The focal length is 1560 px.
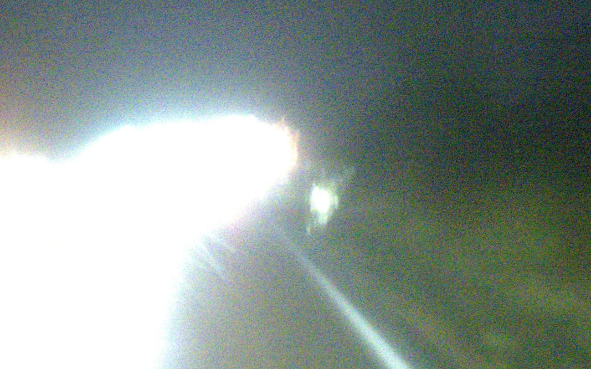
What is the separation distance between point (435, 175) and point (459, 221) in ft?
14.7

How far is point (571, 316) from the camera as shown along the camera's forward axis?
1811 cm

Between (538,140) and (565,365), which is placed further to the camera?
(538,140)

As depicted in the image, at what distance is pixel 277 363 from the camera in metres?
11.4

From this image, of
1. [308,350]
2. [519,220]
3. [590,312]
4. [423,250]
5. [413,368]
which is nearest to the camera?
[413,368]

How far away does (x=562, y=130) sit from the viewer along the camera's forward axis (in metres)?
26.8

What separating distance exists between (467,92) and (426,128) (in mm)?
2998

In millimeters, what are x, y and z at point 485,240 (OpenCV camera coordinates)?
(3545, 1041, 29241)

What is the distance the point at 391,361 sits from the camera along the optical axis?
12.5 m

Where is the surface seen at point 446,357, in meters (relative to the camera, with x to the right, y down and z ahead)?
(1.20, 1.36, 12.44)

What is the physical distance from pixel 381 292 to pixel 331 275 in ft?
7.00

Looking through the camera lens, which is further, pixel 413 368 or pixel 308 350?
pixel 308 350

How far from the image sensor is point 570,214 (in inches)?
971

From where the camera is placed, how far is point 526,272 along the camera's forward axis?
2310 cm

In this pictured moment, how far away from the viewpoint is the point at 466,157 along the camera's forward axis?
32634mm

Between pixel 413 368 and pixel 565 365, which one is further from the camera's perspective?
pixel 565 365

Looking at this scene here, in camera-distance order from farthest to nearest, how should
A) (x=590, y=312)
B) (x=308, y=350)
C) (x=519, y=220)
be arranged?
(x=519, y=220), (x=590, y=312), (x=308, y=350)

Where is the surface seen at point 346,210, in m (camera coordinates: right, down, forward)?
(1.16, 0.58, 35.42)

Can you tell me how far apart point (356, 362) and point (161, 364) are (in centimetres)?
161

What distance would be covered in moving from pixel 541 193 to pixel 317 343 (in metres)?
14.0

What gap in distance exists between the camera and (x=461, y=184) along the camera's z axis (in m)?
32.8

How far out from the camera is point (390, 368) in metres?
12.0

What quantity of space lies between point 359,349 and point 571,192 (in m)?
12.4
